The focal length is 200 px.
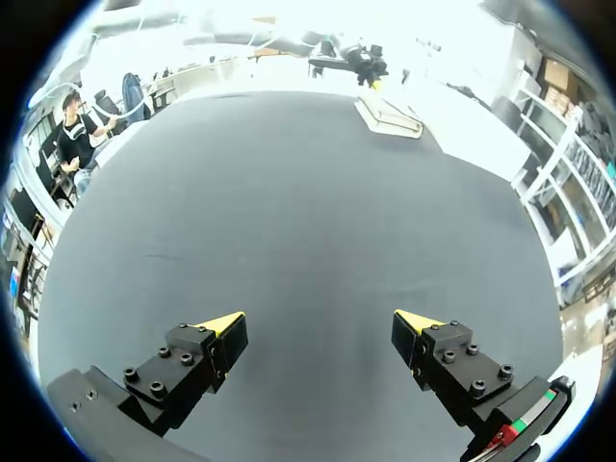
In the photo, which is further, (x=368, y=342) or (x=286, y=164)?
(x=286, y=164)

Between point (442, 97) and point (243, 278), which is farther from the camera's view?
point (442, 97)

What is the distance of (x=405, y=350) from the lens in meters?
0.088

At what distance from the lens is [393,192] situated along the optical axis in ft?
0.989

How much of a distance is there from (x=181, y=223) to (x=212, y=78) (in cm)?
259.6

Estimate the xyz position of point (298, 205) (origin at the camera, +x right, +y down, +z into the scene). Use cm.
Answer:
(-2.6, -4.5, 26.8)

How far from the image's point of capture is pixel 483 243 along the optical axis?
0.877ft

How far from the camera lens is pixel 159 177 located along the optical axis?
285 millimetres

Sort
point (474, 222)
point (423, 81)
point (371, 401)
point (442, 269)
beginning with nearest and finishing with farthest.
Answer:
point (371, 401), point (442, 269), point (474, 222), point (423, 81)

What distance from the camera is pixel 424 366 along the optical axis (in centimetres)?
6.5

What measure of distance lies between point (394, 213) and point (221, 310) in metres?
0.253

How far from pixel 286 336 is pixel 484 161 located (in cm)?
62.8

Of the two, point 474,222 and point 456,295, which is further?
point 474,222

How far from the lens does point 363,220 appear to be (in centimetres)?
26.4

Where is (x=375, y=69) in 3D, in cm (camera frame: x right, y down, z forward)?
(18.0, -53.4, 45.9)

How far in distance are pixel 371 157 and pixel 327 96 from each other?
1.199 feet

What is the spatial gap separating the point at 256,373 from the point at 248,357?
0.018 metres

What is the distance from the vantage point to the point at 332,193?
11.24 inches

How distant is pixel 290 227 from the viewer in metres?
0.248

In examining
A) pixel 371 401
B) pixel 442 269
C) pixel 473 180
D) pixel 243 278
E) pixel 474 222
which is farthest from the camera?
pixel 473 180

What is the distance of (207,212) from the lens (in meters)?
0.250

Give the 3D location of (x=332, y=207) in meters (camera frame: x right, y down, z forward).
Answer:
(0.019, -0.043, 0.271)

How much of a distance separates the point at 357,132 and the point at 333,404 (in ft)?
1.563
